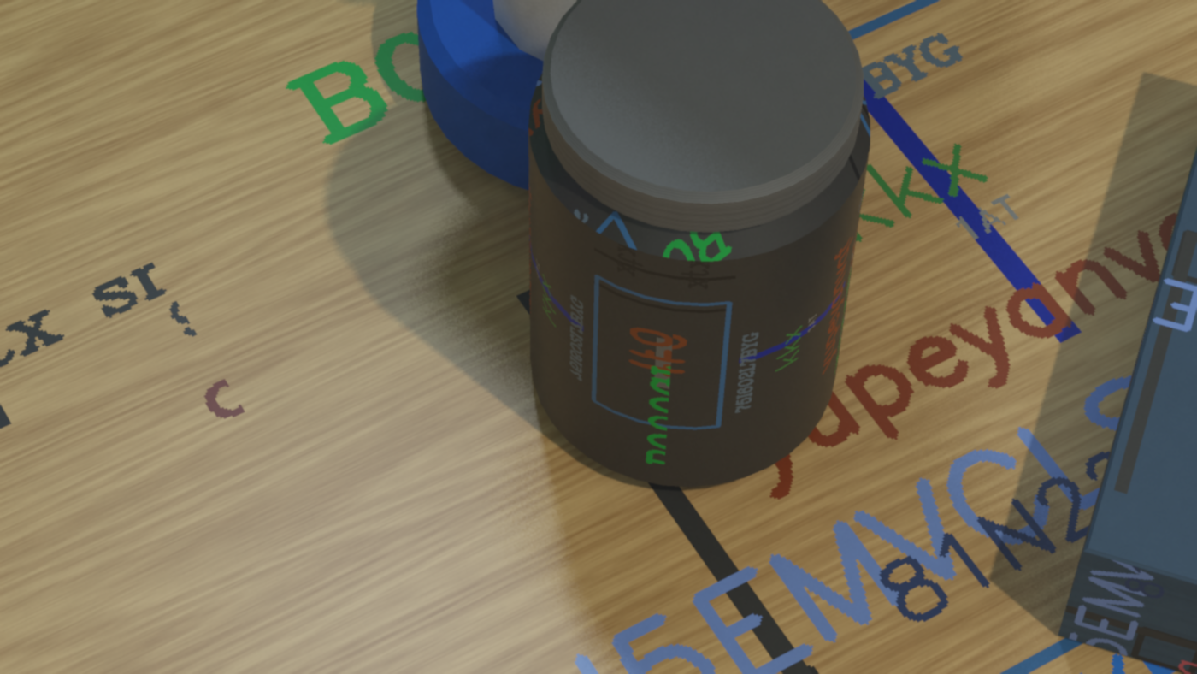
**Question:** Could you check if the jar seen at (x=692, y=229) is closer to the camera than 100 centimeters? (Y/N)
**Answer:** Y

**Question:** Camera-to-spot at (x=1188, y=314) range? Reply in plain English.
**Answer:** The depth is 74.1 centimeters.

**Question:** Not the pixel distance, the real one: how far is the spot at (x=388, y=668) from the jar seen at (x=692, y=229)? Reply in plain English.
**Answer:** roughly 14.8 centimeters

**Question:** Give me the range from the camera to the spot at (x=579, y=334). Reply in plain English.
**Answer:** Maybe 71.6 centimeters.

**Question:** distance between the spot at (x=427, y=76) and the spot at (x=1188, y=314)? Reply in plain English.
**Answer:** About 23.0 centimeters apart.

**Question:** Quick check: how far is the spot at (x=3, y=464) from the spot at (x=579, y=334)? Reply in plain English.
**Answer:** My estimate is 16.6 centimeters.

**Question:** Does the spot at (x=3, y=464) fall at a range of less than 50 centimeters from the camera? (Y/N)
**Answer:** N

